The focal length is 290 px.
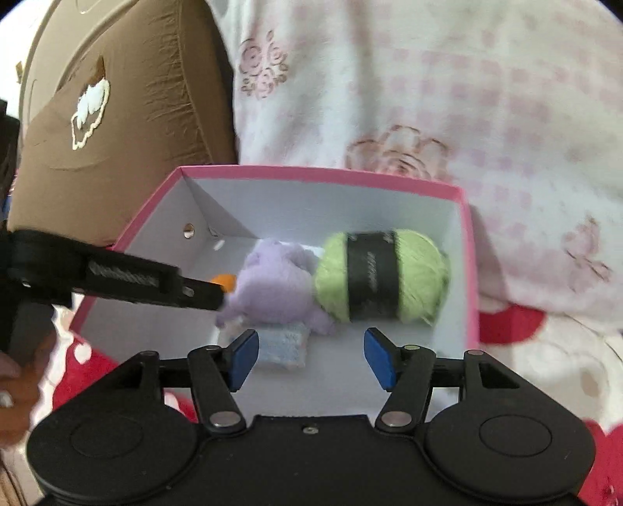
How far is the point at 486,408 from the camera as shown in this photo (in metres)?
0.055

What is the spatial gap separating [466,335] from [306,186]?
0.176 metres

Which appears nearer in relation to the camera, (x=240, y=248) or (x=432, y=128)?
(x=432, y=128)

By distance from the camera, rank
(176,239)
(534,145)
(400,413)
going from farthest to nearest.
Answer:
(176,239) > (534,145) > (400,413)

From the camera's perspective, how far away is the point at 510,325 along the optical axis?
0.237 m

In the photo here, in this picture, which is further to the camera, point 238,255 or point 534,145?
point 238,255

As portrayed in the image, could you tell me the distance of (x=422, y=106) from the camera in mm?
202

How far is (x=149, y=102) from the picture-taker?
0.253 metres

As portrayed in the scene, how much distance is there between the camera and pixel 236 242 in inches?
13.18

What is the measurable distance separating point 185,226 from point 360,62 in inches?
9.55

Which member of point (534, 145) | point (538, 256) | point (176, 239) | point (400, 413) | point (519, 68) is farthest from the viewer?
point (176, 239)

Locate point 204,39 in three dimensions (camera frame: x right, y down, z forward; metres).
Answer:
(-0.125, -0.269, 0.242)

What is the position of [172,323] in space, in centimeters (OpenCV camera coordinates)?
(-14.6, 5.4, 27.9)

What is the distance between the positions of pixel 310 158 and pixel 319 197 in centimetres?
4.3

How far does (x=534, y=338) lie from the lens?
0.732 feet

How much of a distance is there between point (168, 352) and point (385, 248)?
8.82 inches

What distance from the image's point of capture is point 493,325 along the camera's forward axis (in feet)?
0.788

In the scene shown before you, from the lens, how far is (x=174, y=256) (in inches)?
11.47

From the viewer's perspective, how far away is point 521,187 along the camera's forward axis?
7.79 inches

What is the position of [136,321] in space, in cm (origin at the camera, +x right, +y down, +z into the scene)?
(-16.8, 4.8, 24.2)

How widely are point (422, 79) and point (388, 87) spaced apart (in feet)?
0.098

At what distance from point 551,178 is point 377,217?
0.555ft

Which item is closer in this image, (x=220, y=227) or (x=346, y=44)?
(x=346, y=44)
